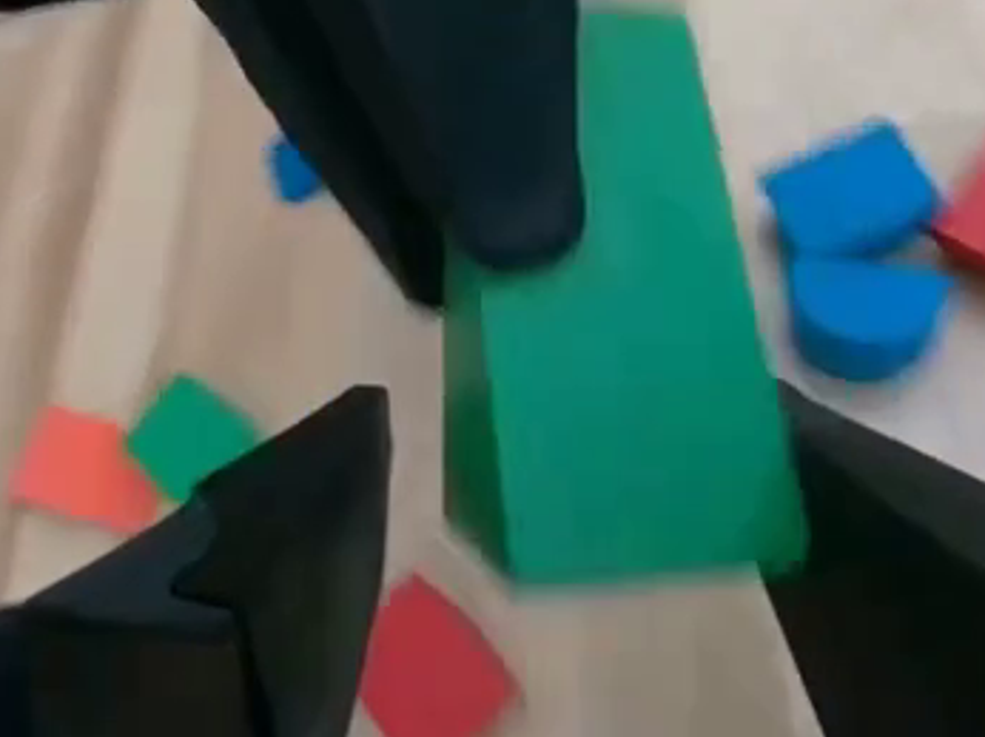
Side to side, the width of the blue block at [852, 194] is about 39 mm.
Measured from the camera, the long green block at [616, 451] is 80 mm away.
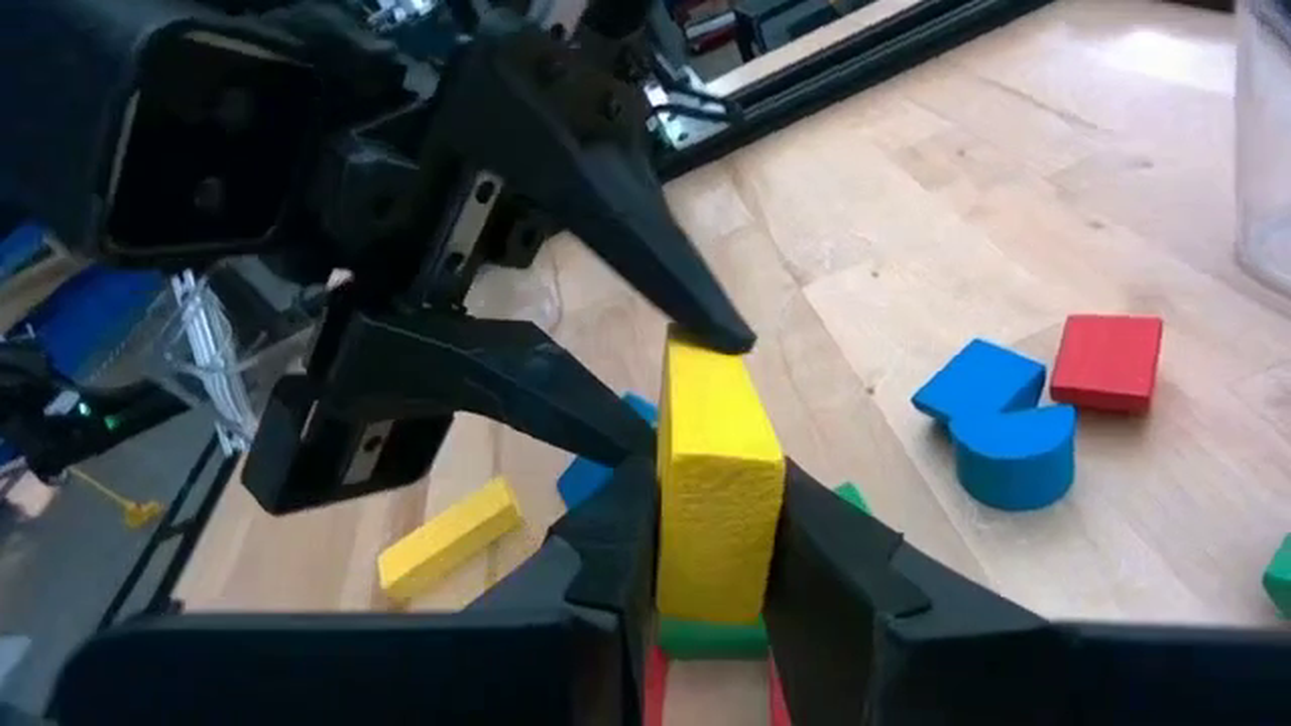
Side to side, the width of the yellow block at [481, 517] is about 25 mm.
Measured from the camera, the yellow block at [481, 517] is 313 mm away.
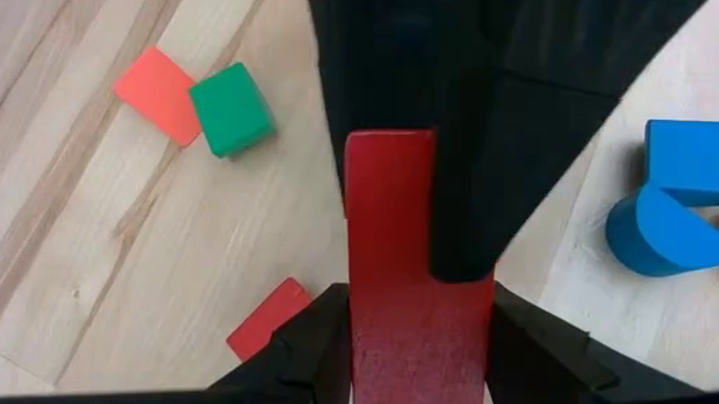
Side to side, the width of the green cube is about 30 mm.
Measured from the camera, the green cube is 204 mm away.
